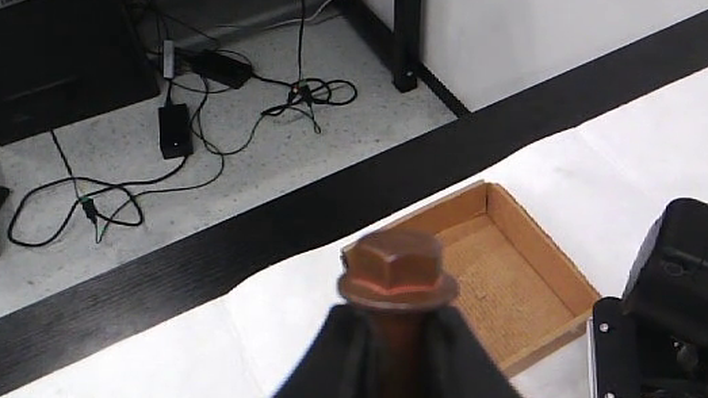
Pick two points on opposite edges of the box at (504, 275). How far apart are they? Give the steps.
True span ~ 15.9 cm
Edge pixels: (443, 199), (561, 346)
Span in the image = sqrt((561 - 443)**2 + (346 - 199)**2) = 189 px
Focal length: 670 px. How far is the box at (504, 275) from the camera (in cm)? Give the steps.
Depth = focal length * true span / span in the image = 670 * 15.9 / 189 = 56.4 cm
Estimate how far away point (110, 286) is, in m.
0.589
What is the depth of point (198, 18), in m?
2.006
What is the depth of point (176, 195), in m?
1.578
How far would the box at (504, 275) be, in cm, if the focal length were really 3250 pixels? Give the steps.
Depth = focal length * true span / span in the image = 3250 * 15.9 / 189 = 273.4 cm
